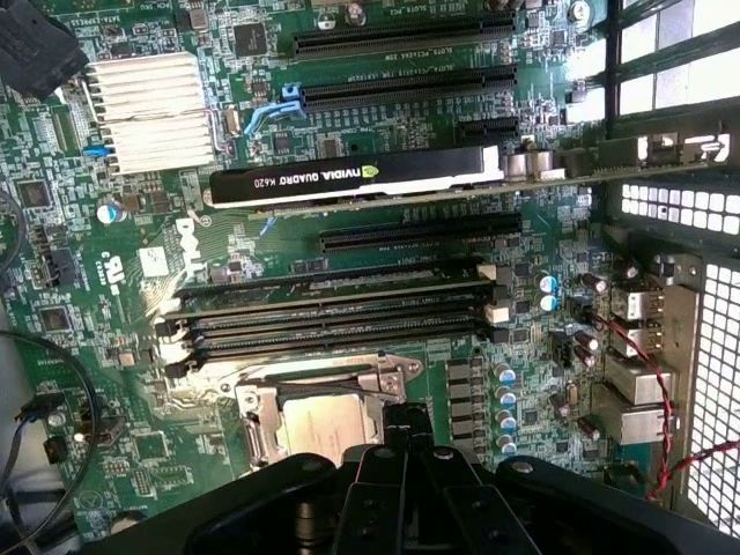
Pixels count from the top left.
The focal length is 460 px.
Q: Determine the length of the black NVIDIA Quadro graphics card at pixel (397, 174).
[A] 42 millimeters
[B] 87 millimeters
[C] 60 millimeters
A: B
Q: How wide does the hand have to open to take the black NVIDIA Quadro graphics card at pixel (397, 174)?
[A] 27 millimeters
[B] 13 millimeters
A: B
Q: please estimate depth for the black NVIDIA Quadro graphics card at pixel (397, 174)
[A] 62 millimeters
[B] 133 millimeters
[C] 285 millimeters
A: B
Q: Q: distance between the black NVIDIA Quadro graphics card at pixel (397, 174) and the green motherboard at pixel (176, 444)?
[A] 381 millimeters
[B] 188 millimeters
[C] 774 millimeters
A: B
